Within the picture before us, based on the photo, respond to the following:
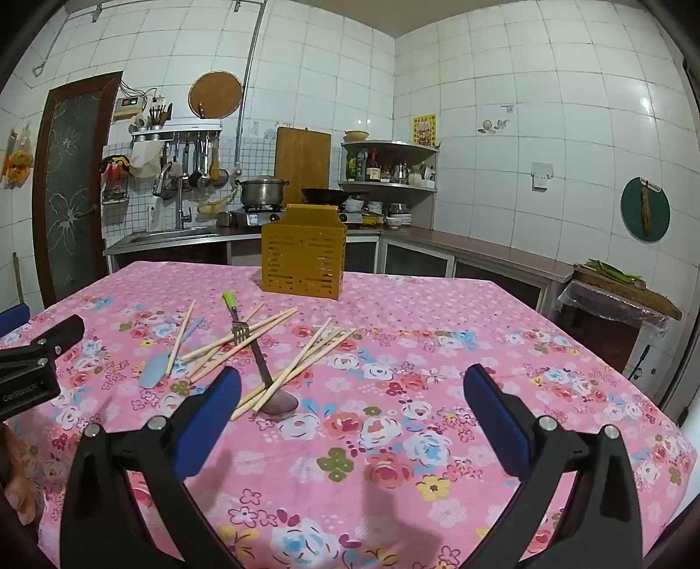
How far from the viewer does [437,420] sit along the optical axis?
21.8 centimetres

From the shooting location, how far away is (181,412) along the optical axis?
67 millimetres

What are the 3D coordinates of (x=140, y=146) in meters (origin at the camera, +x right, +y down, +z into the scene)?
(-1.184, -0.792, 1.010)

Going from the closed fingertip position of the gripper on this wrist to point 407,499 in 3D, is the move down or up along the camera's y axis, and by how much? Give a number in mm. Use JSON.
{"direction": "down", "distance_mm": 109}

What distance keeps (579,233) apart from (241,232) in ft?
6.046

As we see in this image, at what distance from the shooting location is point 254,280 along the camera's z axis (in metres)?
0.554

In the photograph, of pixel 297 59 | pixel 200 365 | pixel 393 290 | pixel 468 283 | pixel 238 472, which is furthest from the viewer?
pixel 297 59

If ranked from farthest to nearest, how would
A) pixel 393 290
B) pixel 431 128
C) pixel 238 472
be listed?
pixel 431 128 > pixel 393 290 > pixel 238 472

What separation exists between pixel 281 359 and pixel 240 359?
0.050 m

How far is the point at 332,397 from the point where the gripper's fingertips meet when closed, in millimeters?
138

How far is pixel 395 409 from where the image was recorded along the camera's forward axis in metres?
0.234

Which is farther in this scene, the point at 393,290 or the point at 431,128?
the point at 431,128

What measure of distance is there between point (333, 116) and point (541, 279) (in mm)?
1833

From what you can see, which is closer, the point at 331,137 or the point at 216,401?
the point at 216,401

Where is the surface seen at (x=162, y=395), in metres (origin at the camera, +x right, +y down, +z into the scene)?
(-0.188, 0.107, 0.205)

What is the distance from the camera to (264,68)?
136.8 centimetres

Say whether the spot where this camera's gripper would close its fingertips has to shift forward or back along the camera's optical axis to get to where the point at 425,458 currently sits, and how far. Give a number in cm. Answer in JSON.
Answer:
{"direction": "forward", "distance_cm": 4.6}

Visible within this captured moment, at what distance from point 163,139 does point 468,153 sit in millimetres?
2007

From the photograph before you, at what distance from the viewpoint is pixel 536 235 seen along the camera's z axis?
133.9 centimetres

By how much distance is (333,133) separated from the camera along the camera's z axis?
1857mm

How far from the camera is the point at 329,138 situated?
6.014 feet

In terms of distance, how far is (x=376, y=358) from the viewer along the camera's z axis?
1.044ft

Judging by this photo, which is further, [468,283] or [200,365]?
[468,283]

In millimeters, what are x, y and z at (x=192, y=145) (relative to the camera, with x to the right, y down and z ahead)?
(-974, -874, 1280)

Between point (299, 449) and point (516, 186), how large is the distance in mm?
1784

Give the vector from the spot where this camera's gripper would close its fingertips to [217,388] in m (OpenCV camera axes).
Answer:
(-0.050, 0.000, -0.044)

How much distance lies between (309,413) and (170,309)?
31.7 cm
